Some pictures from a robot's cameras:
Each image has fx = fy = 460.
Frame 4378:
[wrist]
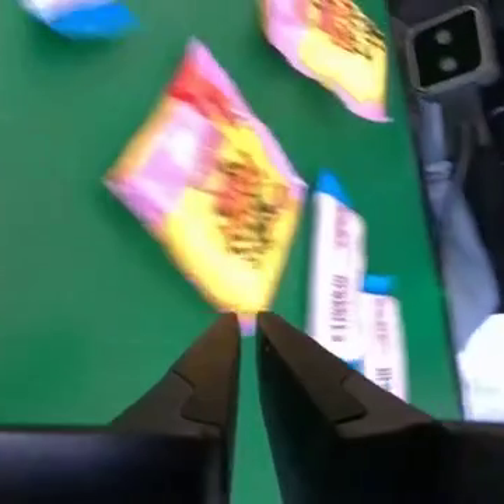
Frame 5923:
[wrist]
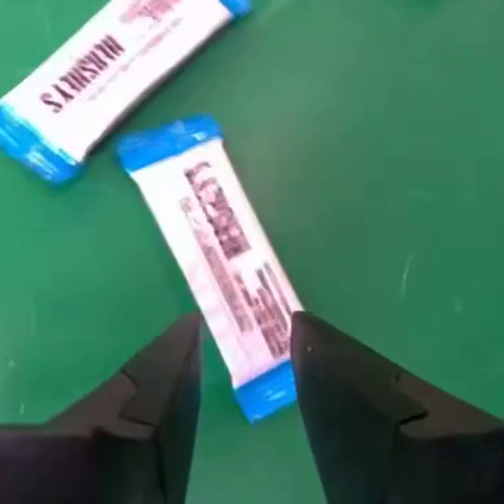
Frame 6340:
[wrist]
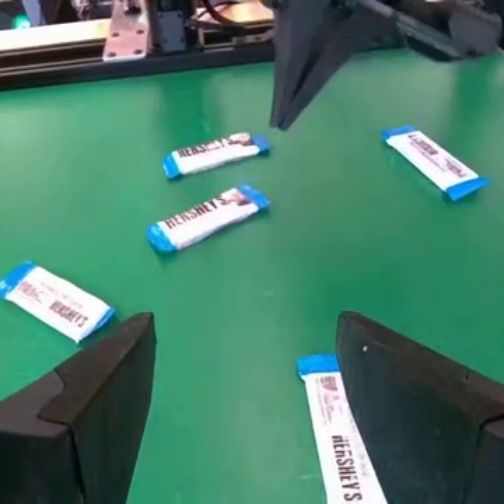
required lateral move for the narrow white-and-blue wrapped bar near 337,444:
Right
